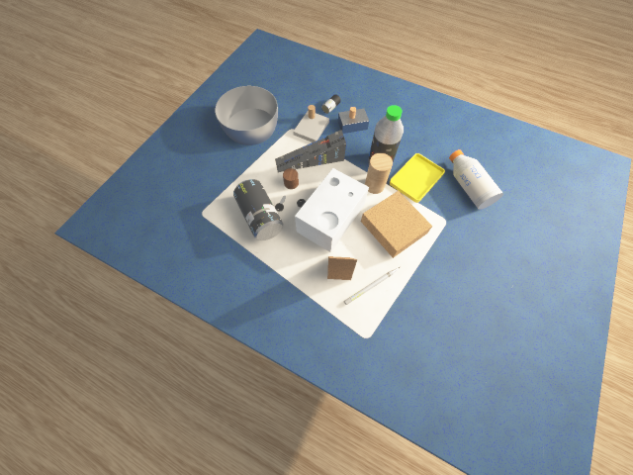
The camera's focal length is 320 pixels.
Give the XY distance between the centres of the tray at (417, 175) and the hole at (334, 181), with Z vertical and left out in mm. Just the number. 209
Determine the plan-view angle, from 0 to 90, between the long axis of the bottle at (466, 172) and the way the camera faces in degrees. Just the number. 23
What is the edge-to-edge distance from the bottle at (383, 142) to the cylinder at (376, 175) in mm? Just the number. 19
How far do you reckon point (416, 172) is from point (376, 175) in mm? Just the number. 142
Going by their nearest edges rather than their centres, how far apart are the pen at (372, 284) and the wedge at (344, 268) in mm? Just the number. 28
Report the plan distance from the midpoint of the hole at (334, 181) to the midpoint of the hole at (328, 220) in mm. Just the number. 93
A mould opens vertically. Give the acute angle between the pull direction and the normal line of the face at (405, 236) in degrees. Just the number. 0
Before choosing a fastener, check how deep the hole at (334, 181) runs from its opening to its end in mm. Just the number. 14
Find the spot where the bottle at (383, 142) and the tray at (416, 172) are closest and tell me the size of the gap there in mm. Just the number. 23
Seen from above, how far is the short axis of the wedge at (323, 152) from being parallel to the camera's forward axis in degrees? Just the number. 13
